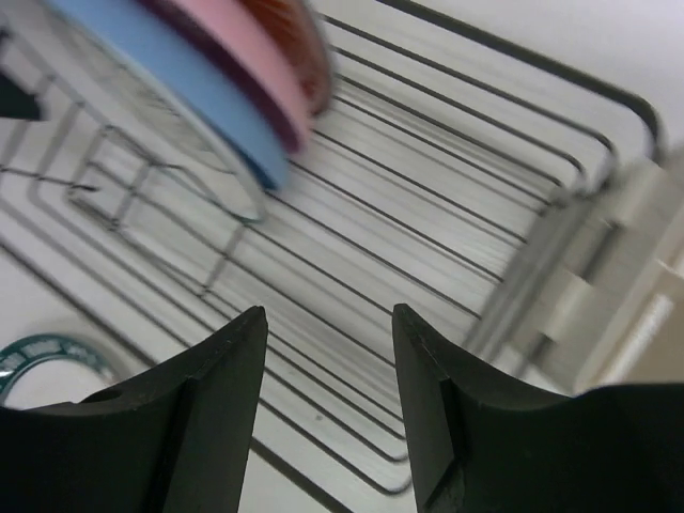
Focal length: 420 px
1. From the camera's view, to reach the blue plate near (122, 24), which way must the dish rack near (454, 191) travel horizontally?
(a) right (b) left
b
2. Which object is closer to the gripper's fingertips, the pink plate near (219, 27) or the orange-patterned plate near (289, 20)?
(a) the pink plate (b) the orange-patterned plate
a
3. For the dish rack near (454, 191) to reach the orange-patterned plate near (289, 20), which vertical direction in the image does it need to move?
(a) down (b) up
b
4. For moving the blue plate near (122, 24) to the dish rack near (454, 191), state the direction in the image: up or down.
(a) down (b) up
a
